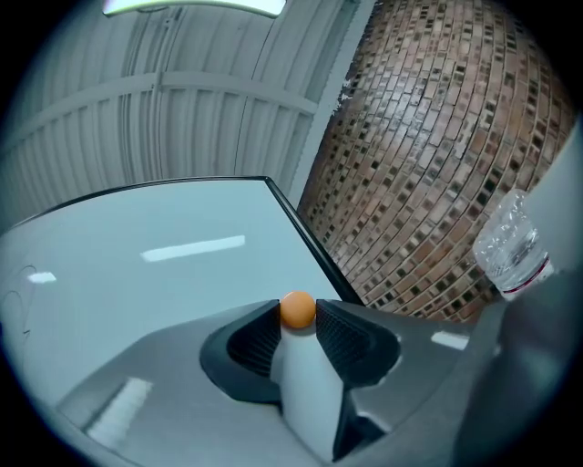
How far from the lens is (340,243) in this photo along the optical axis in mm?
959

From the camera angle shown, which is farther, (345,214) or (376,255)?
(345,214)

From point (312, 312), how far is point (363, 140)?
3.114ft

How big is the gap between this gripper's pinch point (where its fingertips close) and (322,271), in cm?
5.1

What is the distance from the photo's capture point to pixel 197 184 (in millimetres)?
226

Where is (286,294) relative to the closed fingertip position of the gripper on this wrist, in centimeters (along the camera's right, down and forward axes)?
(-1.5, 0.4, 1.3)

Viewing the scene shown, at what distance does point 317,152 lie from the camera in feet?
3.479

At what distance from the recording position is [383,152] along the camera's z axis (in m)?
0.612

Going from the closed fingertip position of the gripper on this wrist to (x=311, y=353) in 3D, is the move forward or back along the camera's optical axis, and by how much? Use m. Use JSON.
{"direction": "back", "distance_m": 0.023}

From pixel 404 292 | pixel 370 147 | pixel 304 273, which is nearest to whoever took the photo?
pixel 304 273

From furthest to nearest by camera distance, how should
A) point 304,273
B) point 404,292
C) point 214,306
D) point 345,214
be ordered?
point 345,214 → point 404,292 → point 304,273 → point 214,306

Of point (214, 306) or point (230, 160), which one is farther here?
point (230, 160)

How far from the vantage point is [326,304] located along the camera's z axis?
8.9cm

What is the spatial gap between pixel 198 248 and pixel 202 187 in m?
0.151

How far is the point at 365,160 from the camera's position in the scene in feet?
2.329

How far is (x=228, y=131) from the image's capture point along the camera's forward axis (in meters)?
1.010

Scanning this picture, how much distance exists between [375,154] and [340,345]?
888 millimetres

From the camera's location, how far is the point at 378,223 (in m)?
0.698

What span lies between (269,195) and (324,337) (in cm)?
23.4

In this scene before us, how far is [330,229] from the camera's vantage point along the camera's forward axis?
1.033m

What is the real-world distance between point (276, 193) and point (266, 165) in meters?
1.333

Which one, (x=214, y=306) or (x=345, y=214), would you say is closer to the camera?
(x=214, y=306)

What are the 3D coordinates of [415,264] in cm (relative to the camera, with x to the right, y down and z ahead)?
(58.4, 15.2, 52.7)

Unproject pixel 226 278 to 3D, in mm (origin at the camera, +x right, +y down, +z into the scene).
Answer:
(-63, 43, 117)

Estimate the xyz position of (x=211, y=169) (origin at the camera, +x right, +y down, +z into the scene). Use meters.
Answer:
(-0.812, -0.625, 1.168)

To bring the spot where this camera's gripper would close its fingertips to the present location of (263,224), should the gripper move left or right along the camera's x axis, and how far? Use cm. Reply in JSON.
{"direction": "left", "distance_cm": 5.0}

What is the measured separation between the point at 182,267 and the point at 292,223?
15.1 centimetres
